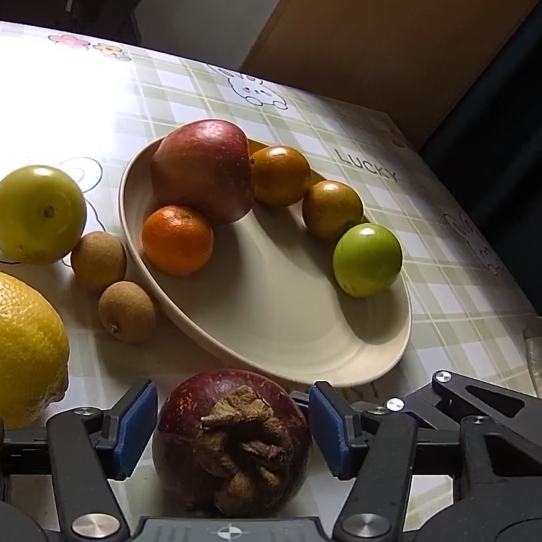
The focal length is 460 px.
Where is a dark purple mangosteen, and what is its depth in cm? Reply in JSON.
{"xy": [234, 442], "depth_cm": 12.9}
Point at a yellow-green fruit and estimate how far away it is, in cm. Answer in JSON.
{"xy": [36, 213], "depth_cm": 18.2}
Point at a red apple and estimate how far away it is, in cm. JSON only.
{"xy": [204, 169], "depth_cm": 23.7}
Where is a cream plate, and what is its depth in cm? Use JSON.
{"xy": [290, 334], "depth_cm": 25.6}
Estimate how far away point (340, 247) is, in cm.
29.1
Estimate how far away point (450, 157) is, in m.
0.654
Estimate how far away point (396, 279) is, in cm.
30.5
